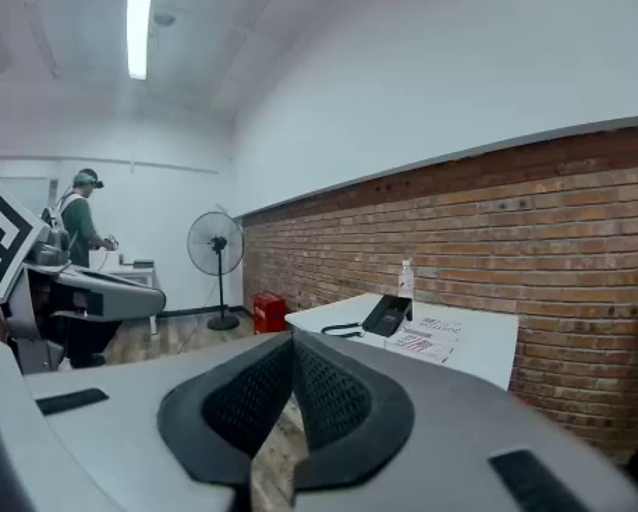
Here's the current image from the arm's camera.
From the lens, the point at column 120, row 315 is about 0.13 meters away.
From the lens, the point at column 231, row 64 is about 1.76 meters away.
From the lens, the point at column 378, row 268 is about 1.26 meters away.
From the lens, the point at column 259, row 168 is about 2.12 meters away.
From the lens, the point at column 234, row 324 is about 2.49 meters away.
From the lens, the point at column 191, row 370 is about 0.07 meters away.
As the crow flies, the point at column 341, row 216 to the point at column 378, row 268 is 0.45 meters.
